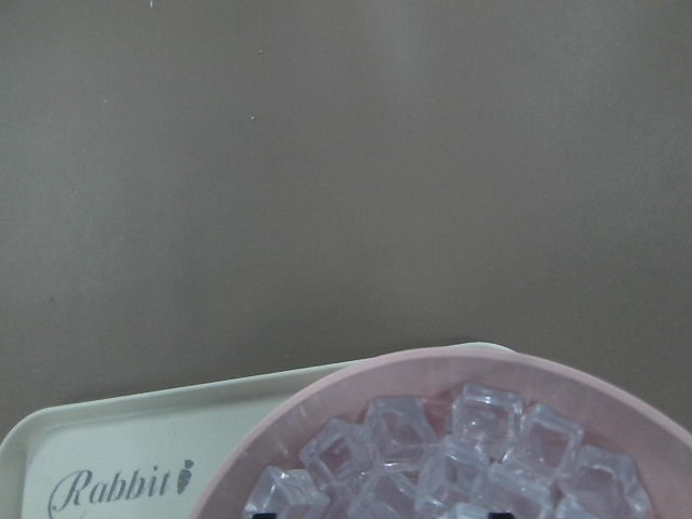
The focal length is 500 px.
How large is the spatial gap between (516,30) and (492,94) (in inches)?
2.08

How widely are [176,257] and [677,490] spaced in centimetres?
28.2

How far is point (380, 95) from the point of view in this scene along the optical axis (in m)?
0.338

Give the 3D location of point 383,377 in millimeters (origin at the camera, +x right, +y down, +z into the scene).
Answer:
(13, 41, 178)

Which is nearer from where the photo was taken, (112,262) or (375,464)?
(375,464)

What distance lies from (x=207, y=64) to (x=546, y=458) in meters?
0.344

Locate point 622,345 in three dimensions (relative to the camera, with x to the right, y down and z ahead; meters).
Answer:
(0.141, 0.042, 0.257)

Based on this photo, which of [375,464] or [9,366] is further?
[9,366]

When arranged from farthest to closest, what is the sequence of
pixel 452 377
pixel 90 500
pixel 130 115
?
pixel 130 115
pixel 90 500
pixel 452 377

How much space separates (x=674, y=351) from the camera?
25.1 cm

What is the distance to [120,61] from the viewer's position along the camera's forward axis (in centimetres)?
39.7

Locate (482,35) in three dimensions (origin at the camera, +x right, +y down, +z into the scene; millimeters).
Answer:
(92, -153, 339)

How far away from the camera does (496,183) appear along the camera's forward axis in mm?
300

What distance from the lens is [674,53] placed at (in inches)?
12.09

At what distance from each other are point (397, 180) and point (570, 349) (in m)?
0.139

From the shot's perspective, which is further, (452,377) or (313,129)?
(313,129)

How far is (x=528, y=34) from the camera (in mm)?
332

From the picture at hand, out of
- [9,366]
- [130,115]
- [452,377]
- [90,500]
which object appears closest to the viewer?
[452,377]

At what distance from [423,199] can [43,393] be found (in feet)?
0.860

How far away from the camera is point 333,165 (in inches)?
12.84

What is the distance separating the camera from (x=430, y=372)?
0.179 m

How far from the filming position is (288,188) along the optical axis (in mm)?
327

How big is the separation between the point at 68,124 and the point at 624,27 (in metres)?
0.398
